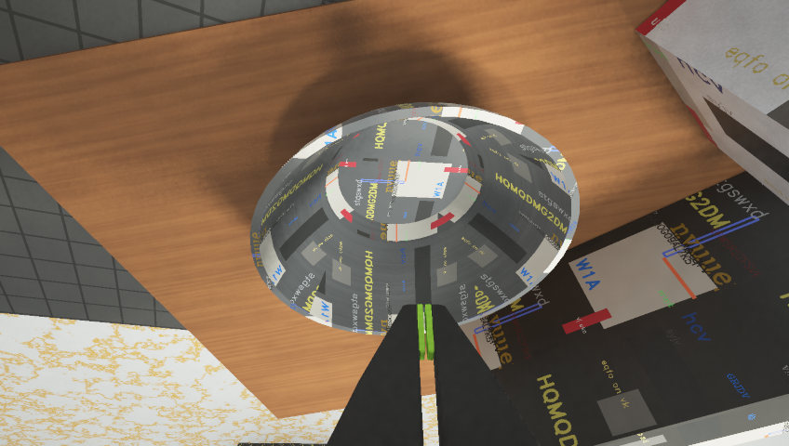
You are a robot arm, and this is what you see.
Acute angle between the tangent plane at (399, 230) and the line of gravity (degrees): 37°
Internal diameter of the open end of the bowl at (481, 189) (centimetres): 11.4cm
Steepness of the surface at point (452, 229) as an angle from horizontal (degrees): 55°
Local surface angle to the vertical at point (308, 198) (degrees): 34°
